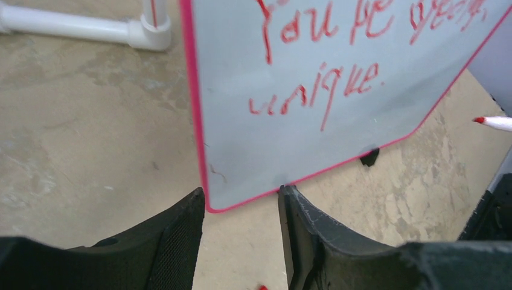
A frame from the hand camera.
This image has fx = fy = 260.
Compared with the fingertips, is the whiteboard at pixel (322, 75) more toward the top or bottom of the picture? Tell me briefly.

The whiteboard at pixel (322, 75) is closer to the top edge than the fingertips.

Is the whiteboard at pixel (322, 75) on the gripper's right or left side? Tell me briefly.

right

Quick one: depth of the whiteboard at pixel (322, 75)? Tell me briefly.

Maybe 21.1 centimetres.

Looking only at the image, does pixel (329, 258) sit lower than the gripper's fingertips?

Yes.

